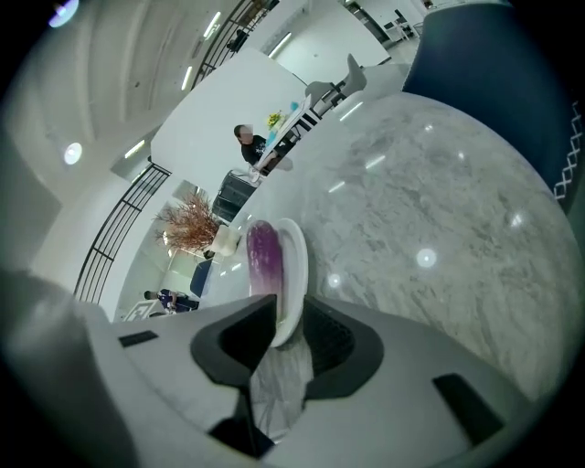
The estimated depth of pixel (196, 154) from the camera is 310 centimeters.
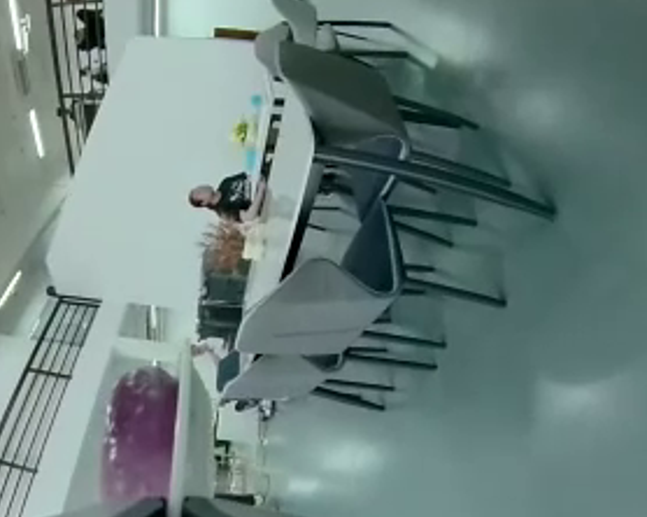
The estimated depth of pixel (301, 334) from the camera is 113 centimeters.
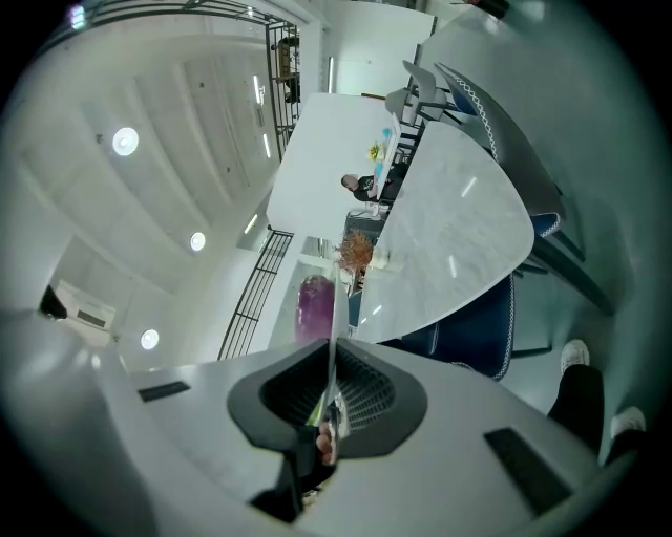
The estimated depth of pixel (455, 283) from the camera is 26 centimeters.
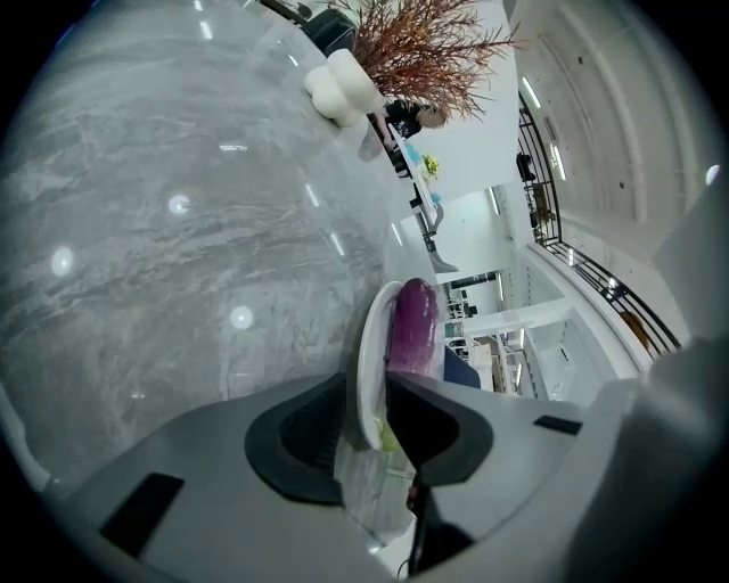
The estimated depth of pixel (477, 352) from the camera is 213 centimeters.
